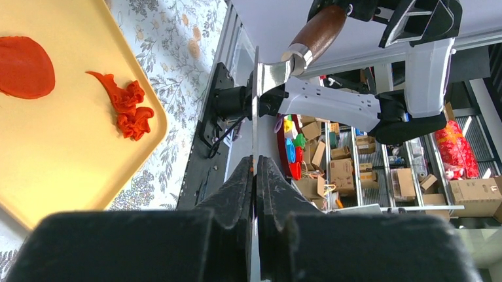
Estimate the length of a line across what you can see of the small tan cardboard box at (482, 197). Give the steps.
Real size ≈ 46.2 cm
Edge pixels: (480, 178), (485, 217)
Size in the image = √((485 − 480)² + (217 − 178)²) = 39 px
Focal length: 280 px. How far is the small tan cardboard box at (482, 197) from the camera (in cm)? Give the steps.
Distance from the camera = focal length × real size / size in the image = 280 × 46.2 / 39 = 331.7 cm
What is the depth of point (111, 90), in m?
0.345
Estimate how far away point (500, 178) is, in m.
3.209
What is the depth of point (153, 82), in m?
0.427
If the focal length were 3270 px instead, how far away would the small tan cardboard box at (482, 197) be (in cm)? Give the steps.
Distance from the camera = focal length × real size / size in the image = 3270 × 46.2 / 39 = 3873.7 cm
